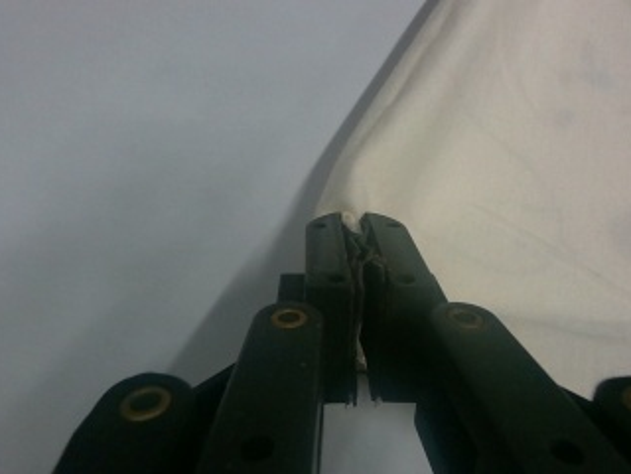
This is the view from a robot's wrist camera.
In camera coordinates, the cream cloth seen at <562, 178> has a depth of 164 millimetres.
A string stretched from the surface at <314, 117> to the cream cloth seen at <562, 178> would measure 99 millimetres.
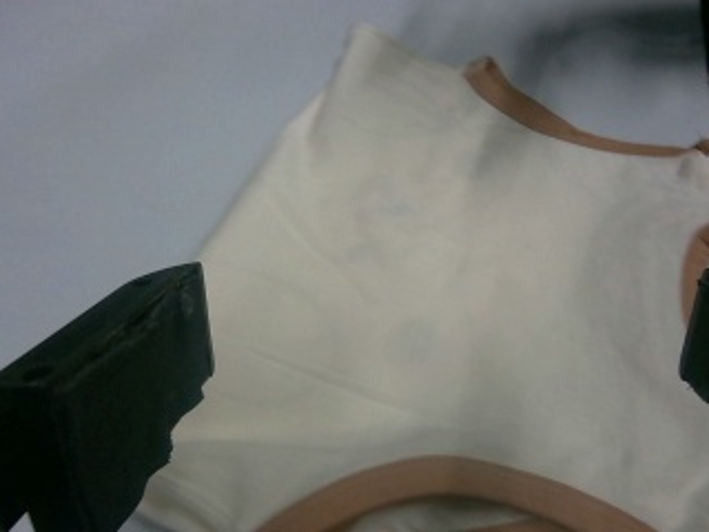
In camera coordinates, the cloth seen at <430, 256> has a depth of 213 millimetres.
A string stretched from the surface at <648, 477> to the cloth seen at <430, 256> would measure 117 millimetres.
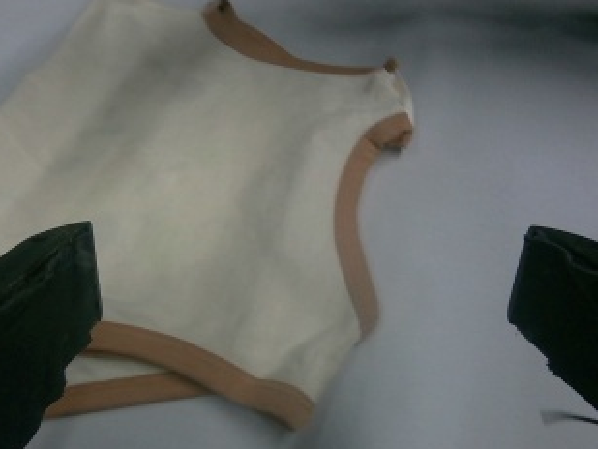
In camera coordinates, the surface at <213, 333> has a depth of 171 millimetres.
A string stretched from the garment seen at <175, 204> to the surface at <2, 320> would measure 153 millimetres.
